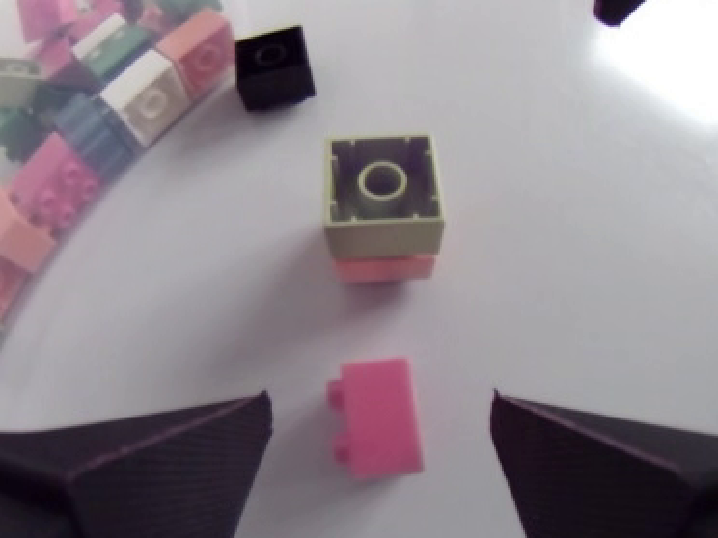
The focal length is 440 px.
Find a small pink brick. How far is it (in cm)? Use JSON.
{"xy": [408, 267], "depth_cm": 13.7}
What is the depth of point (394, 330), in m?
0.150
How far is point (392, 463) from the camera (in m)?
0.104
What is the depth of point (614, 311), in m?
0.150
